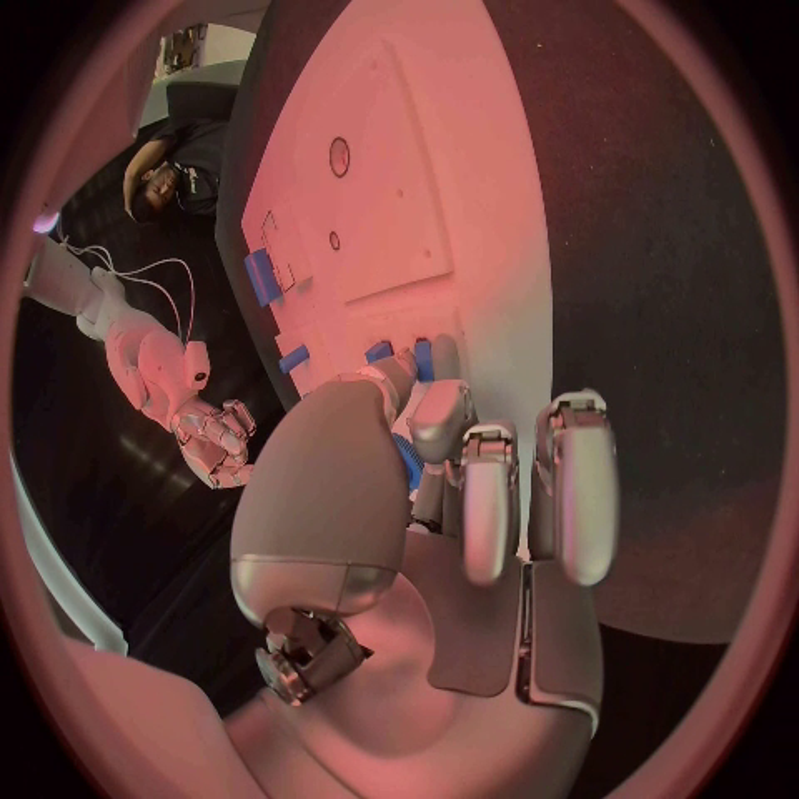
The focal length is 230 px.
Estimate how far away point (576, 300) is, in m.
0.086
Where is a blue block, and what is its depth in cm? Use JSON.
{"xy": [258, 265], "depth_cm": 23.9}
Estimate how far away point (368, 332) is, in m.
0.184
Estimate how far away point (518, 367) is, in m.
0.122
